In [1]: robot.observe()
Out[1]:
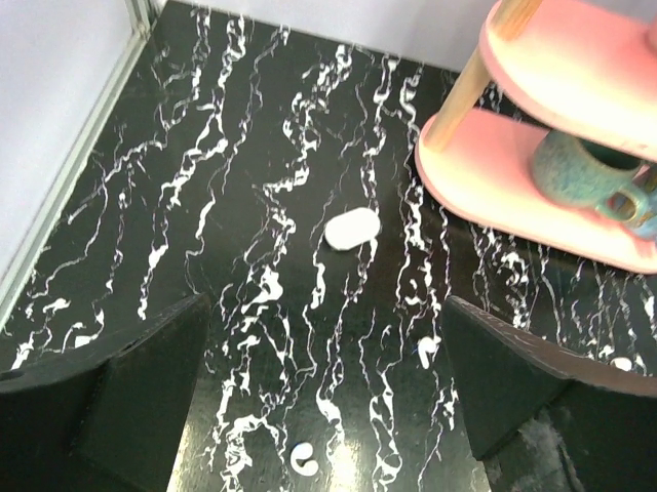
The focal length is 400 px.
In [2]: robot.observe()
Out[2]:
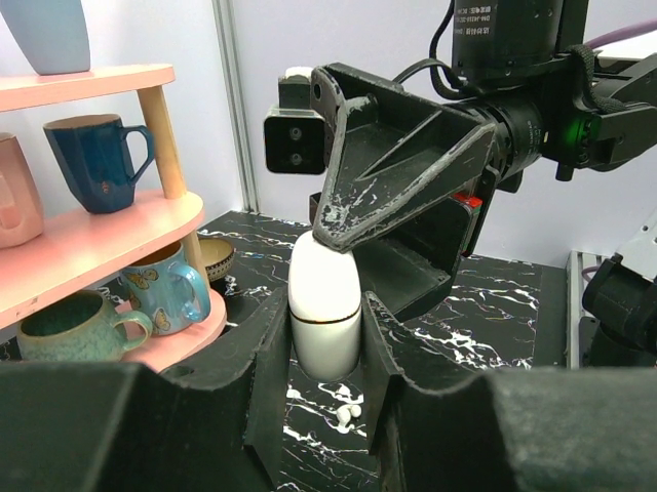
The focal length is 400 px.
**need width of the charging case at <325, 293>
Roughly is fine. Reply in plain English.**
2 centimetres wide.

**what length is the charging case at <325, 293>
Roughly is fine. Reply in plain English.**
Estimated 4 centimetres.

